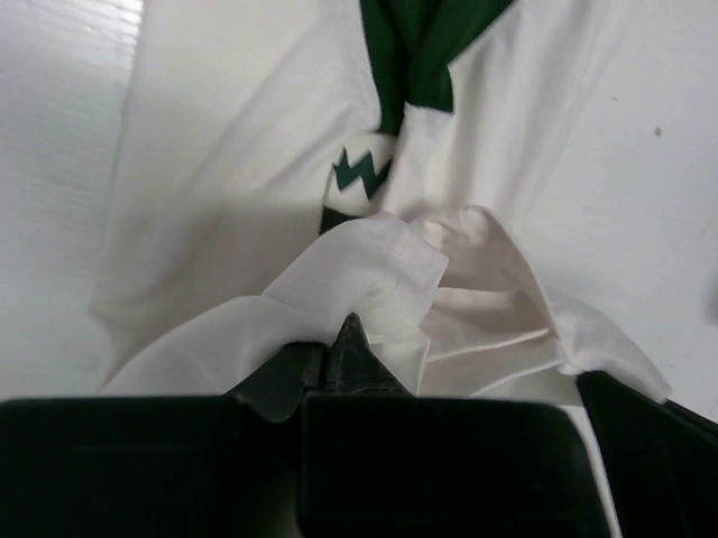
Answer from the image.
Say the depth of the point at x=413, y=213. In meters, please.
0.265 m
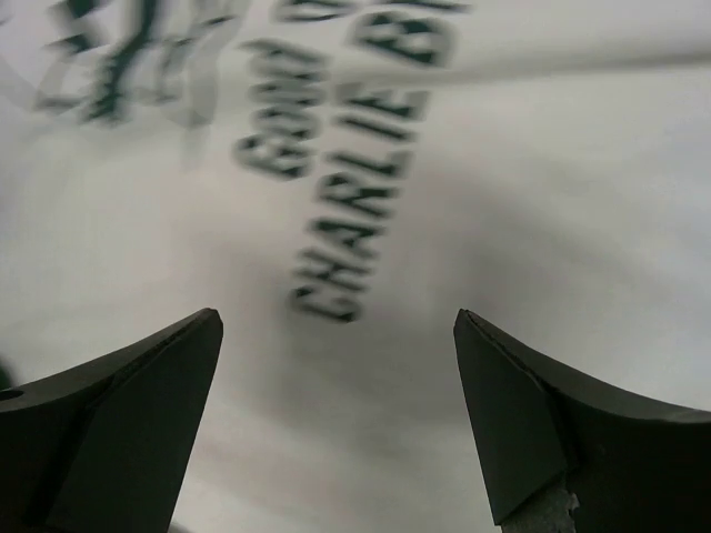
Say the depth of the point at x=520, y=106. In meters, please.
0.154 m
